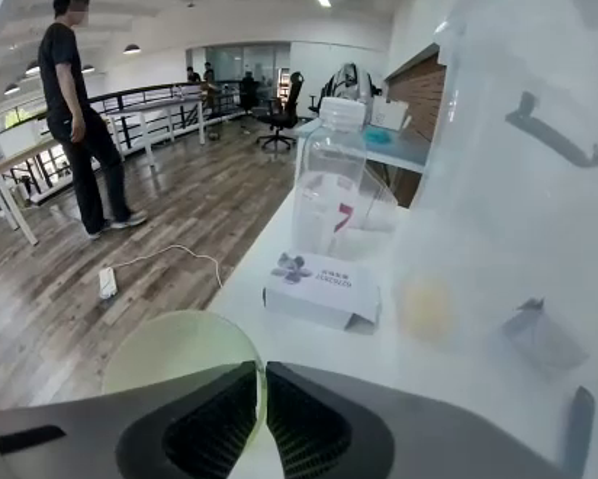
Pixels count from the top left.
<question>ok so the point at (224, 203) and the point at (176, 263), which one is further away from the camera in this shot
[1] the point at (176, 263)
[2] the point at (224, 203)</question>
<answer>[2]</answer>
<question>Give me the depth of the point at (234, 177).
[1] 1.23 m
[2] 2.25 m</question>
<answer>[2]</answer>
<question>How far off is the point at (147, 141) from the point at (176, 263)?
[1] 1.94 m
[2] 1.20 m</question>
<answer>[1]</answer>
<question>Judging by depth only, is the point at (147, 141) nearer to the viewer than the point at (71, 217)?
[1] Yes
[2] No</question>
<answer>[2]</answer>
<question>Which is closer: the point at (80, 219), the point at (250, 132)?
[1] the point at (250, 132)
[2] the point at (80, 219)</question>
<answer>[2]</answer>
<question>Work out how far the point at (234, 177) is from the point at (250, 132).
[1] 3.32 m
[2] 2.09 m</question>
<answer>[2]</answer>
